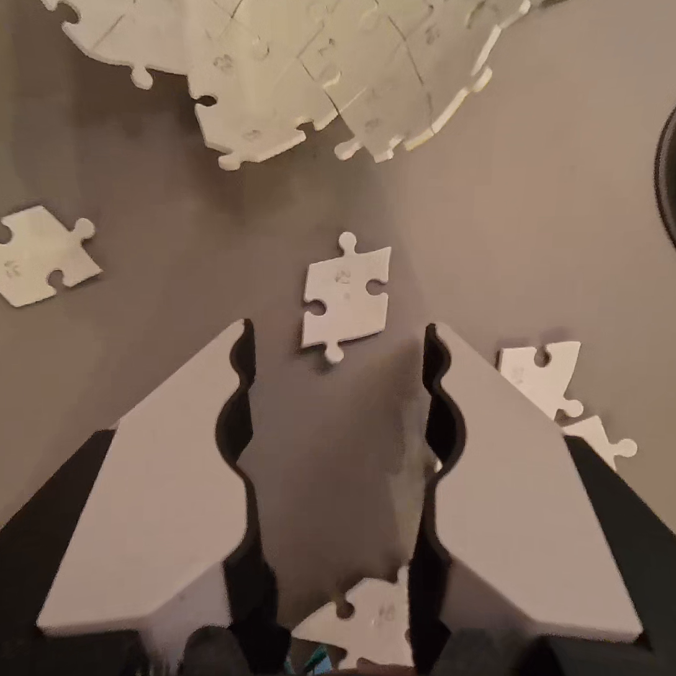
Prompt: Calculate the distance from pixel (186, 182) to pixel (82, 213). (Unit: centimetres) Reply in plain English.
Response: Taking depth into account, pixel (186, 182) and pixel (82, 213) are 3cm apart.

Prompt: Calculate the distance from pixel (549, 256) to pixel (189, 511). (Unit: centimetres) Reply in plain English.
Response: Taking depth into account, pixel (549, 256) and pixel (189, 511) are 14cm apart.

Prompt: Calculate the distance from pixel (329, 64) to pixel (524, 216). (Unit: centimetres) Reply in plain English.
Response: Taking depth into account, pixel (329, 64) and pixel (524, 216) are 8cm apart.

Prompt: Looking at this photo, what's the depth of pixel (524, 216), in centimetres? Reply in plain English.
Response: The distance between the lens and pixel (524, 216) is 17cm.

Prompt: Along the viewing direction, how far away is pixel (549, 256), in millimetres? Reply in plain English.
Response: The camera is separated from pixel (549, 256) by 169mm.

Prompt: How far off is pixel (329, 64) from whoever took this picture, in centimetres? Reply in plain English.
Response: From the viewpoint of this photo, pixel (329, 64) is 15cm away.

